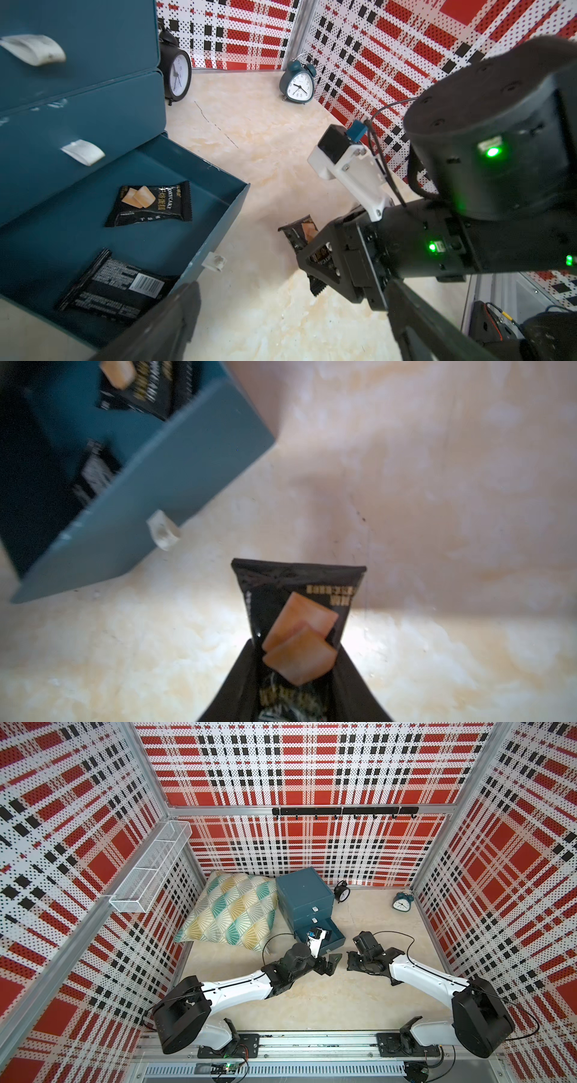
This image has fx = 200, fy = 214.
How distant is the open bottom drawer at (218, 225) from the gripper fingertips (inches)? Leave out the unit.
5.6

